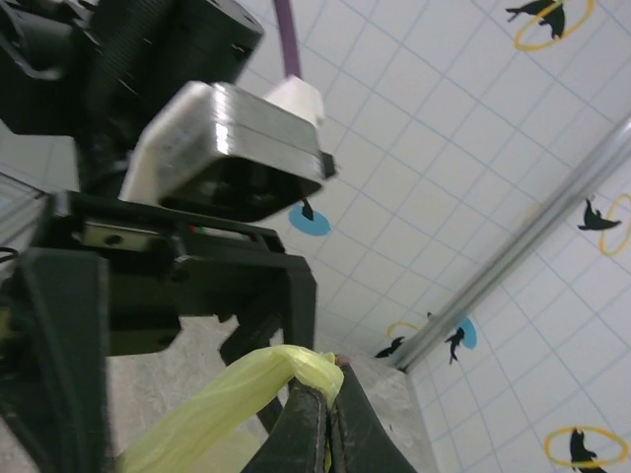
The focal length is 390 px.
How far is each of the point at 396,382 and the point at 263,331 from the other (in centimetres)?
70.4

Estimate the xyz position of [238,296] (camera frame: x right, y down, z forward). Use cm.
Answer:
(-3.7, 2.7, 17.8)

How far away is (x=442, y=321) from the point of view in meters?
0.83

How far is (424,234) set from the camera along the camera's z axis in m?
0.74

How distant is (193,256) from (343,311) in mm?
717

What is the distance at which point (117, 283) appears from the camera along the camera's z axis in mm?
137

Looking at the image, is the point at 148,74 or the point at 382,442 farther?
the point at 148,74

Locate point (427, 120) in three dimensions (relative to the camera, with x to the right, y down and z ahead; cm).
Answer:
(17.8, -19.2, 63.3)

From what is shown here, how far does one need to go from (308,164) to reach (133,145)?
0.330 feet

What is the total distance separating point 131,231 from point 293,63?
88mm

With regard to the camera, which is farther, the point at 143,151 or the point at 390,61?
the point at 390,61

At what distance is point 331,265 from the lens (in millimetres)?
772

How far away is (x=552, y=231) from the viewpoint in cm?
70.9

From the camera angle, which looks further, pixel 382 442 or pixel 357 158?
pixel 357 158

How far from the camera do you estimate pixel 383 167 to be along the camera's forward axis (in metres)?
0.67

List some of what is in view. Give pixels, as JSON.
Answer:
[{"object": "handle strip", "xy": [238, 404]}]

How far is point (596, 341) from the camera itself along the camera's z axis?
0.56m

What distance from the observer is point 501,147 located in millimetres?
659
